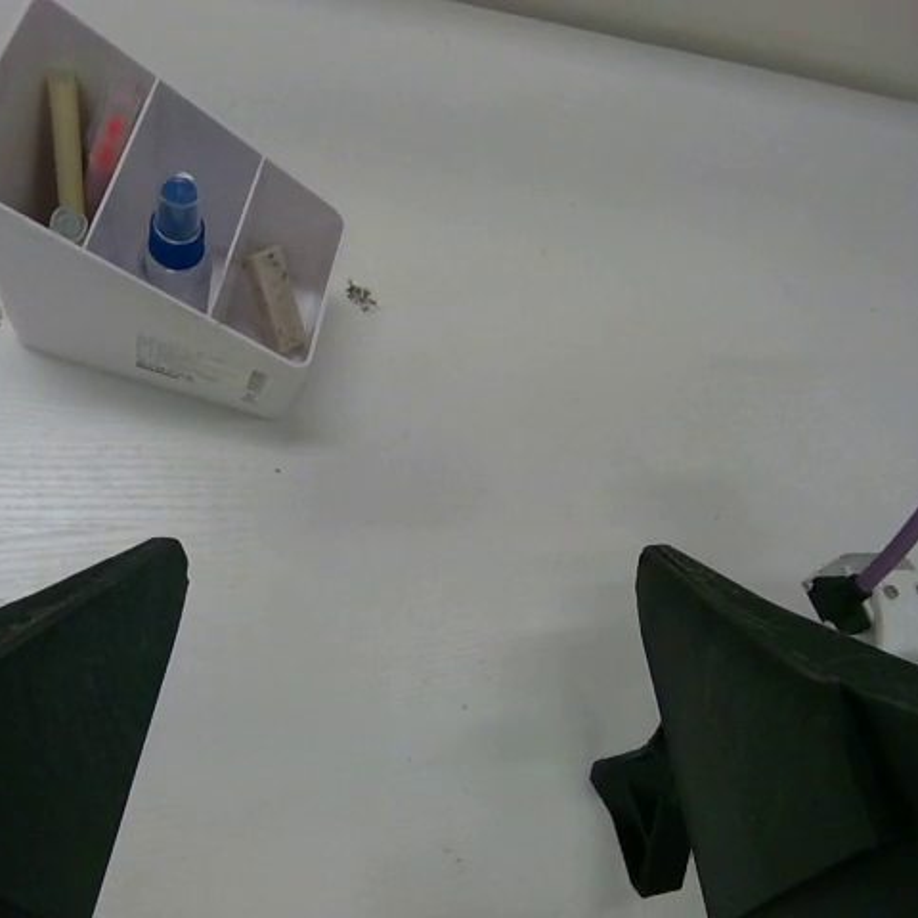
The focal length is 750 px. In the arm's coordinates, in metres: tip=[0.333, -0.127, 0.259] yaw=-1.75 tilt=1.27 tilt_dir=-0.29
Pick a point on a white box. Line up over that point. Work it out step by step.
White box: pixel (152, 345)
Going straight down, the gripper lands at: (249, 676)
Error right in the picture ≈ -0.065 m
Error up in the picture ≈ 0.142 m
Picture right, in the arm's axes = (cos(yaw), sin(yaw)) = (cos(-1.75), sin(-1.75)) = (-0.178, -0.984)
Picture up, in the arm's axes = (-sin(yaw), cos(yaw)) = (0.984, -0.178)
Move = error right × picture right + error up × picture up = -0.065 × (-0.178, -0.984) + 0.142 × (0.984, -0.178) = (0.151, 0.039) m
Target = tip + move = (0.333, -0.127) + (0.151, 0.039) = (0.484, -0.088) m
Distance to move = √(0.151² + 0.039²) = 0.156 m
Lined up before moving (within 0.02 m)? 0.156 ≥ 0.02, so no
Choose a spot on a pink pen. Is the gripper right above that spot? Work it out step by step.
Pink pen: pixel (113, 140)
Going straight down, the gripper lands at: (249, 676)
Error right in the picture ≈ -0.092 m
Error up in the picture ≈ 0.212 m
Picture right, in the arm's axes = (cos(yaw), sin(yaw)) = (cos(-1.75), sin(-1.75)) = (-0.178, -0.984)
Picture up, in the arm's axes = (-sin(yaw), cos(yaw)) = (0.984, -0.178)
Move = error right × picture right + error up × picture up = -0.092 × (-0.178, -0.984) + 0.212 × (0.984, -0.178) = (0.225, 0.053) m
Target = tip + move = (0.333, -0.127) + (0.225, 0.053) = (0.558, -0.074) m
Distance to move = √(0.225² + 0.053²) = 0.231 m
Lined up (within 0.02 m)? 0.231 ≥ 0.02, so no
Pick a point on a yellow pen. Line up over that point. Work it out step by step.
Yellow pen: pixel (65, 152)
Going straight down, the gripper lands at: (249, 676)
Error right in the picture ≈ -0.112 m
Error up in the picture ≈ 0.209 m
Picture right, in the arm's axes = (cos(yaw), sin(yaw)) = (cos(-1.75), sin(-1.75)) = (-0.178, -0.984)
Picture up, in the arm's axes = (-sin(yaw), cos(yaw)) = (0.984, -0.178)
Move = error right × picture right + error up × picture up = -0.112 × (-0.178, -0.984) + 0.209 × (0.984, -0.178) = (0.226, 0.073) m
Target = tip + move = (0.333, -0.127) + (0.226, 0.073) = (0.559, -0.054) m
Distance to move = √(0.226² + 0.073²) = 0.237 m
Lined up before moving (within 0.02 m)? 0.237 ≥ 0.02, so no
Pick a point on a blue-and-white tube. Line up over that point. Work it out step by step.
Blue-and-white tube: pixel (176, 228)
Going straight down, the gripper lands at: (249, 676)
Error right in the picture ≈ -0.059 m
Error up in the picture ≈ 0.160 m
Picture right, in the arm's axes = (cos(yaw), sin(yaw)) = (cos(-1.75), sin(-1.75)) = (-0.178, -0.984)
Picture up, in the arm's axes = (-sin(yaw), cos(yaw)) = (0.984, -0.178)
Move = error right × picture right + error up × picture up = -0.059 × (-0.178, -0.984) + 0.160 × (0.984, -0.178) = (0.168, 0.030) m
Target = tip + move = (0.333, -0.127) + (0.168, 0.030) = (0.501, -0.097) m
Distance to move = √(0.168² + 0.030²) = 0.171 m
Lined up before moving (within 0.02 m)? 0.171 ≥ 0.02, so no
